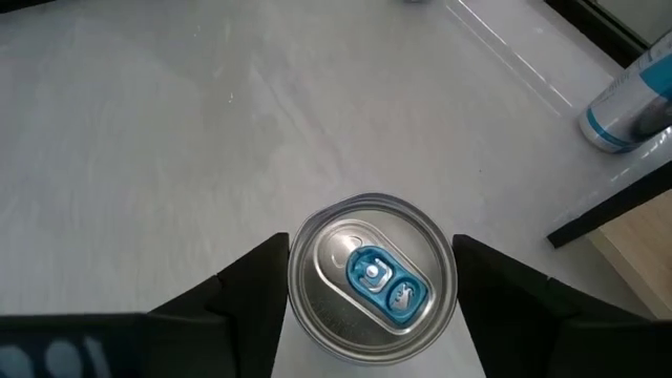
In camera coordinates, the spot at pixel (317, 333) has a depth of 9.8 centimeters.
The distance between the lens and the spot at pixel (23, 231) is 24.9 centimeters.
The distance from the camera to the spot at pixel (311, 71) is 33.4 centimeters.
The camera sees the spot at pixel (356, 38) at a depth of 35.9 centimeters.
From where the picture was taken, the spot at pixel (14, 75) is about 31.5 centimeters away.
A straight line from the spot at pixel (23, 231) to the spot at pixel (194, 102) would be 16.2 centimeters long.
